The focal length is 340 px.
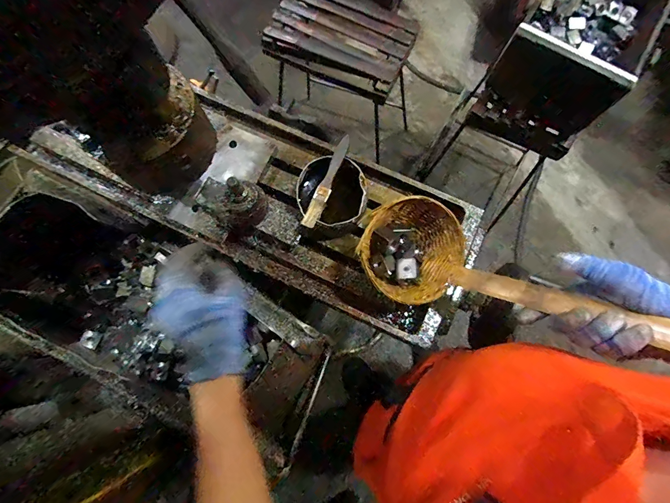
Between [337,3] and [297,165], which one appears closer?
[297,165]

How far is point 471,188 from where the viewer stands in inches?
57.70

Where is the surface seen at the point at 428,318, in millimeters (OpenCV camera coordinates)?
(137, 98, 503)

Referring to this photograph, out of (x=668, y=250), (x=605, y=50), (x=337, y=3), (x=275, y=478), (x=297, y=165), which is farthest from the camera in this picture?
(x=668, y=250)

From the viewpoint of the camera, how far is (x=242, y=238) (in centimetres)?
52.7

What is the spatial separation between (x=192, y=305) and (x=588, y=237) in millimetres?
1673

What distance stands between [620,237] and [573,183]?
29.1 cm

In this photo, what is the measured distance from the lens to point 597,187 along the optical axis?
4.881 ft

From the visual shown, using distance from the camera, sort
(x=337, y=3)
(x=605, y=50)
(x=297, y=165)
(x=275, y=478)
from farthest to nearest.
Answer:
(x=337, y=3) → (x=605, y=50) → (x=297, y=165) → (x=275, y=478)

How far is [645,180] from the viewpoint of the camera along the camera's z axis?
169.6 centimetres

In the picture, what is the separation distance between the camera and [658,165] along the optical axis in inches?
66.34

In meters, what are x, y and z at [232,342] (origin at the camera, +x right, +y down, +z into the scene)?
(-0.099, 0.088, 0.332)

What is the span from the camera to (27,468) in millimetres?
354

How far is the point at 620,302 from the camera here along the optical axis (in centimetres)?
32.1

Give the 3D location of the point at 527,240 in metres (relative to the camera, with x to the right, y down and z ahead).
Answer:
(0.833, -0.049, 1.484)

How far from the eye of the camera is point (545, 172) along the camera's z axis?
1512 millimetres

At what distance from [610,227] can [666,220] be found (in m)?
0.301

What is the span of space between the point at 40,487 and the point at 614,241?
73.92 inches

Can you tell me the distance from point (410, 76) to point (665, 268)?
4.540 feet

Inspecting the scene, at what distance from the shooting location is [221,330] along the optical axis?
328 mm

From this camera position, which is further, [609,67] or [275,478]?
[609,67]

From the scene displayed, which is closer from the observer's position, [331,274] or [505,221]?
[331,274]

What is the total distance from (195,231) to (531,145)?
0.806 meters
